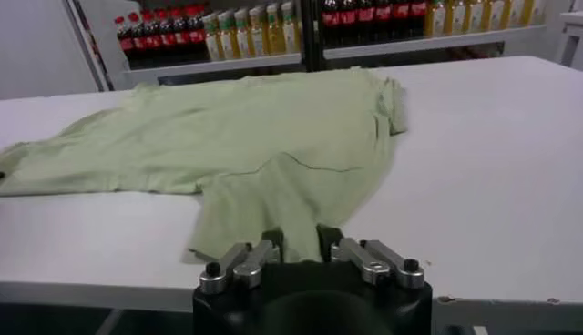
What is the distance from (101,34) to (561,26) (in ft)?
6.224

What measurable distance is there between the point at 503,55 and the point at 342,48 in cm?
87.0

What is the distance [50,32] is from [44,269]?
99.29 inches

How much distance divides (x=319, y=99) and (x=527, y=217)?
0.345 meters

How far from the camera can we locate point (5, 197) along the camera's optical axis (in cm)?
35.8

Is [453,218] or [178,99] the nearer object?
[453,218]

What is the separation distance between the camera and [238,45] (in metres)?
1.365

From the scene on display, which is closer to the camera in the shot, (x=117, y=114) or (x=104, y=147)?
(x=104, y=147)

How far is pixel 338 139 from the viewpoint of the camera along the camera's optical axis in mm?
368

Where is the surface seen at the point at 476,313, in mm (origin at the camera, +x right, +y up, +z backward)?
(113, -89, -186)

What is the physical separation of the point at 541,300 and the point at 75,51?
2.703 meters

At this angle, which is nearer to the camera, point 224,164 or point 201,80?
point 224,164

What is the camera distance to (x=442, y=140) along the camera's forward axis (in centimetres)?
34.7

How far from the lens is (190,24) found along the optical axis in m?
1.344

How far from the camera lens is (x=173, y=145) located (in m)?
0.414

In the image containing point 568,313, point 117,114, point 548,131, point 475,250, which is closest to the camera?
point 568,313

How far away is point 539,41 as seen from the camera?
1.234m

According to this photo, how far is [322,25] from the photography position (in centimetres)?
127.0

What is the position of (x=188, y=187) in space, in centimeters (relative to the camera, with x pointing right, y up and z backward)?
(-11.5, -1.7, -32.5)

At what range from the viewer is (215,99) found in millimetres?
569

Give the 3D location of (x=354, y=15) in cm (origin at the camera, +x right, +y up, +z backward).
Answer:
(25.0, 64.7, -125.4)

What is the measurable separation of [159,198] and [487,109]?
0.426m

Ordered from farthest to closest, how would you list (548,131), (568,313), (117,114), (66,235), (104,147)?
(117,114), (104,147), (548,131), (66,235), (568,313)
